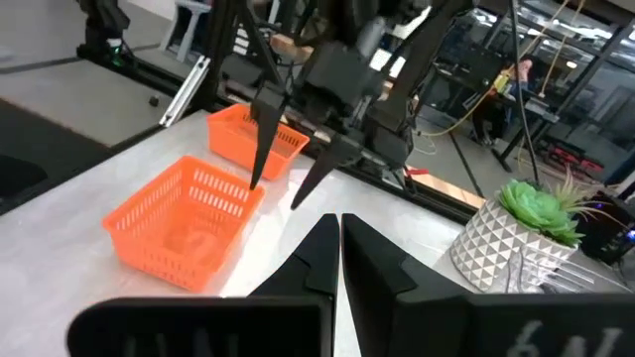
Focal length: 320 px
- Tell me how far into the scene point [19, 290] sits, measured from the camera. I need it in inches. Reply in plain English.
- The distance from the camera to point [19, 290] is 10 in.
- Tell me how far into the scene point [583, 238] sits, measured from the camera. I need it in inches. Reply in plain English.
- The distance from the camera to point [583, 238] is 109 in.
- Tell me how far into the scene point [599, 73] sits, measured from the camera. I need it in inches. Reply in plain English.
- The distance from the camera to point [599, 73] is 142 in.
